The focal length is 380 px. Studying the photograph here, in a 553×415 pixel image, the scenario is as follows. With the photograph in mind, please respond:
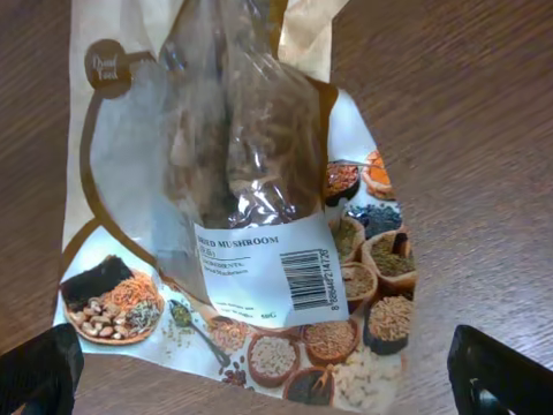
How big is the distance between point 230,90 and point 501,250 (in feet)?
0.39

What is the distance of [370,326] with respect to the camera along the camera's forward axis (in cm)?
11.6

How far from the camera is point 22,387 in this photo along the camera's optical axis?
0.07 m

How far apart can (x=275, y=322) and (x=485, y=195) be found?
0.309 feet

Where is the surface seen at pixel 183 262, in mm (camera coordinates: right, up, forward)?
(-36, -21, 143)

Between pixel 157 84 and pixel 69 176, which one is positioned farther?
pixel 69 176

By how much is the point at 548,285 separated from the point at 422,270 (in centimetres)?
4.8

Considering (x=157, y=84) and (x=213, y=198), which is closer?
(x=213, y=198)

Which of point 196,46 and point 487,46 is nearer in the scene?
point 196,46

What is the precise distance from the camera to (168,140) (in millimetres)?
131

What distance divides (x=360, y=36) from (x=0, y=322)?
0.678 feet

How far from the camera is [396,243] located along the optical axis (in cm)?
11.5

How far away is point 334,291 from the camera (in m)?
0.12

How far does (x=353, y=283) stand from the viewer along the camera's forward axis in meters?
0.12

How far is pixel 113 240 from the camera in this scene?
16.1cm

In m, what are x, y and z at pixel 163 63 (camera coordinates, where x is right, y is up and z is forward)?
(-0.040, 0.050, 0.130)

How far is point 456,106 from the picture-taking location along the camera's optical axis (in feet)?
0.47

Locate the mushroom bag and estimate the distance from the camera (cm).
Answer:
[245, 231], 11.3 cm
